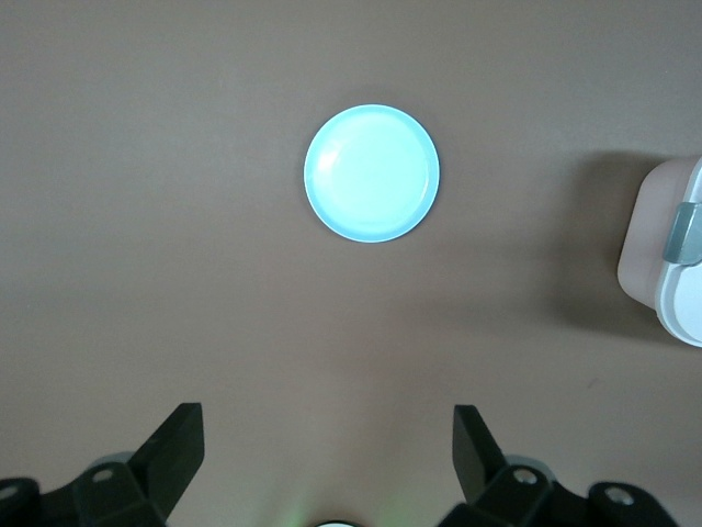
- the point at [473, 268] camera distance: 61.6 centimetres.
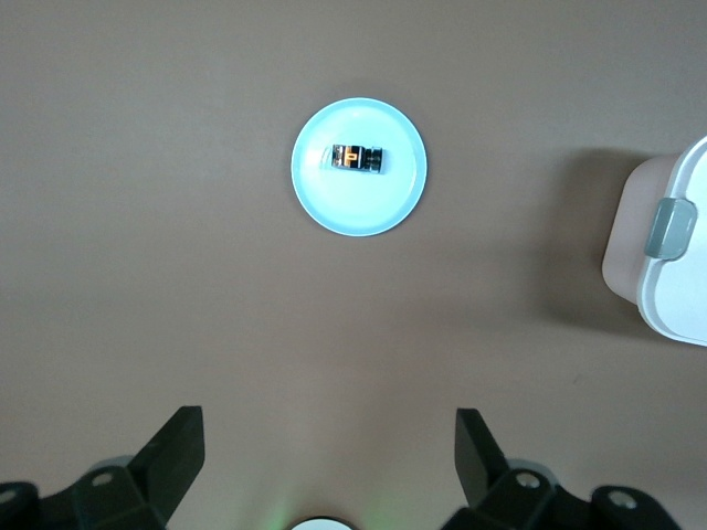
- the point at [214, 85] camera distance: 58.7 centimetres.
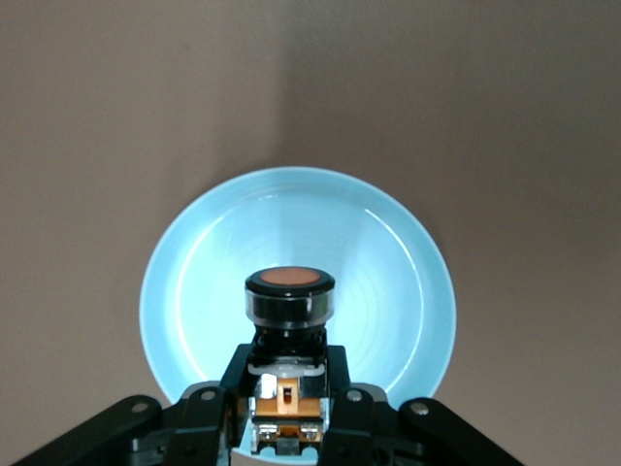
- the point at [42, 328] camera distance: 24.5 centimetres.
